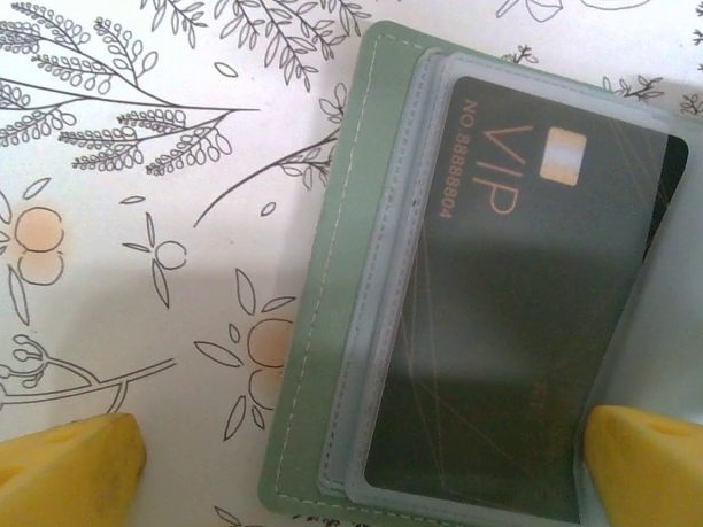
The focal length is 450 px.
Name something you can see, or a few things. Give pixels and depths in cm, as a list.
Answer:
- thin black VIP card (520,312): 9.2 cm
- small sage-green folding wallet (314,335): 9.3 cm

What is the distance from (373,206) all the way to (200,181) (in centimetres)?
4.0

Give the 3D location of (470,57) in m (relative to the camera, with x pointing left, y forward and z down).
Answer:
(-0.026, 0.097, -0.045)

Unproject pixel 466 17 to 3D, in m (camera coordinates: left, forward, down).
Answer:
(-0.028, 0.106, -0.059)

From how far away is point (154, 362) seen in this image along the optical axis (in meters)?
0.097

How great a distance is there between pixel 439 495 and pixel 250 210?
7.2 centimetres

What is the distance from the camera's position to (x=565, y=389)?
0.092 m

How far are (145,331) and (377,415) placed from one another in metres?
0.053

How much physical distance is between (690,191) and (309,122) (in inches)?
3.30

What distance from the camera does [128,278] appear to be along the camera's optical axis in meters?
0.098

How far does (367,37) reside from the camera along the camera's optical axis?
3.87 inches

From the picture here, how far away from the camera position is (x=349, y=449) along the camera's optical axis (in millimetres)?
90

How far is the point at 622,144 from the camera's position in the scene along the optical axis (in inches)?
3.73

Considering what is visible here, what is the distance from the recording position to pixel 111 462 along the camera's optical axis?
3.29 inches

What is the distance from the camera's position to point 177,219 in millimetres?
99
